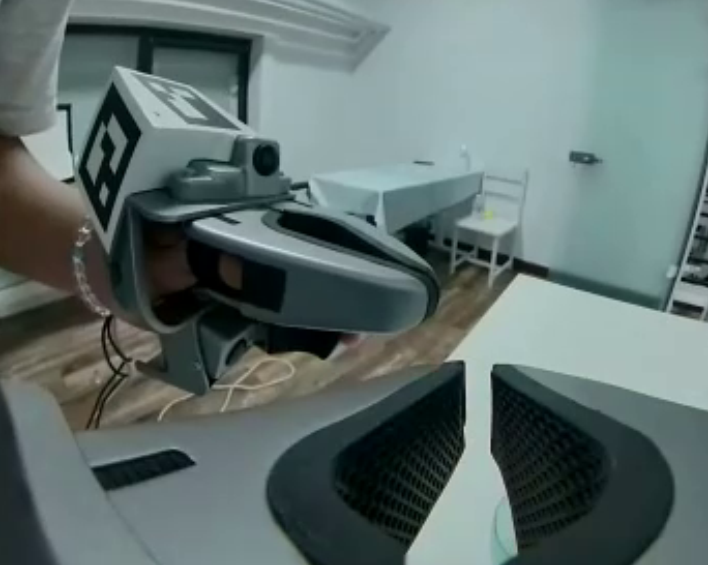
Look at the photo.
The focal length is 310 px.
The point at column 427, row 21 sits 1.96 metres from the camera.
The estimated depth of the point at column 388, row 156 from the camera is 2.75 metres.
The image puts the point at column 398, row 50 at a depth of 2.27 metres.
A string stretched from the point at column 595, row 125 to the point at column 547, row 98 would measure 0.38 metres.
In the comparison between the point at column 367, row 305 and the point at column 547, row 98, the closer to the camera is the point at column 367, row 305.
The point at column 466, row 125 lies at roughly 2.06 metres from the camera.
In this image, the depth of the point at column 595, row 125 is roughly 1.36 metres.
